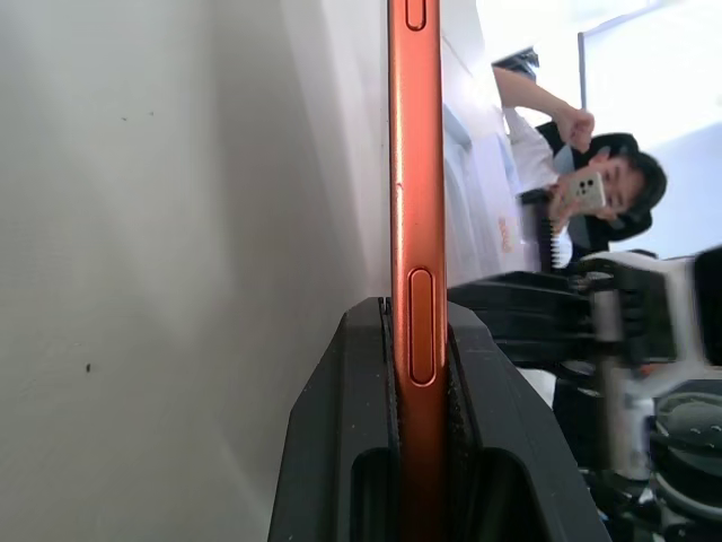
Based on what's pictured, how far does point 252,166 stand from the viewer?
11.3cm

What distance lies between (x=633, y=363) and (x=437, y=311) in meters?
0.124

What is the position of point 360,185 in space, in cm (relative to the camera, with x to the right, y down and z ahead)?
(0.0, -3.1, 16.8)

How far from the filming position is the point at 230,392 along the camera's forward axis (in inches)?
3.57

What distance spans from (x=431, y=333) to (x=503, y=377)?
0.041 ft

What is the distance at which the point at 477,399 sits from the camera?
63 millimetres

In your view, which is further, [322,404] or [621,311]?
[621,311]

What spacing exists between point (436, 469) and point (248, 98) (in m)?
0.099

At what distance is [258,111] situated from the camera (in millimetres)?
121

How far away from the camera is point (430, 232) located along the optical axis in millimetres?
73

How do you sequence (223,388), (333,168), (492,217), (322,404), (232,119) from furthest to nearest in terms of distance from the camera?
(492,217) > (333,168) > (232,119) > (223,388) > (322,404)

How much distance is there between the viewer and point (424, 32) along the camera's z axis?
0.078 meters

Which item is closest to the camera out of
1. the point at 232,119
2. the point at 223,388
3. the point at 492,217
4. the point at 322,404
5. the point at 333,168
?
the point at 322,404

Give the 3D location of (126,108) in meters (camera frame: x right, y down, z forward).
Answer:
(-0.045, -0.031, 0.086)

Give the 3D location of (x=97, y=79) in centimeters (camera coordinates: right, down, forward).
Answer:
(-4.8, -3.5, 8.2)

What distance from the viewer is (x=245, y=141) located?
0.371 ft

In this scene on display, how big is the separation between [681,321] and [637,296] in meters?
0.018

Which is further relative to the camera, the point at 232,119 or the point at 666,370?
the point at 666,370

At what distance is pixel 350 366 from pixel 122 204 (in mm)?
51

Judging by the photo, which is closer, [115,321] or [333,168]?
[115,321]

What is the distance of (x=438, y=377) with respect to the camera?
0.069 m

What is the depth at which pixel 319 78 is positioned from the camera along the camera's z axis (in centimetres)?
15.7
